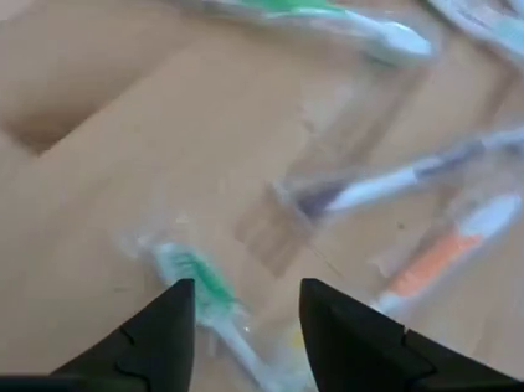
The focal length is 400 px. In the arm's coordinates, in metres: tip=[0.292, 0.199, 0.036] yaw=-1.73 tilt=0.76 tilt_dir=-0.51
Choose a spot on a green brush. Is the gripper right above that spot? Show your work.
Green brush: at (219, 309)
Where the gripper would land: (208, 309)
Error right in the picture ≈ 0.005 m
Error up in the picture ≈ 0.001 m
Picture right, in the arm's axes = (cos(yaw), sin(yaw)) = (cos(-1.73), sin(-1.73)) = (-0.159, -0.987)
Picture up, in the arm's axes = (-sin(yaw), cos(yaw)) = (0.987, -0.159)
Move = error right * picture right + error up * picture up = 0.005 * (-0.159, -0.987) + 0.001 * (0.987, -0.159) = (0.000, -0.005) m
Goal = tip + move = (0.292, 0.199) + (0.000, -0.005) = (0.292, 0.194) m
Length of the move = sqrt(0.000^2 + (-0.005)^2) = 0.005 m
Lined up (within 0.02 m)? 0.005 < 0.02, so yes
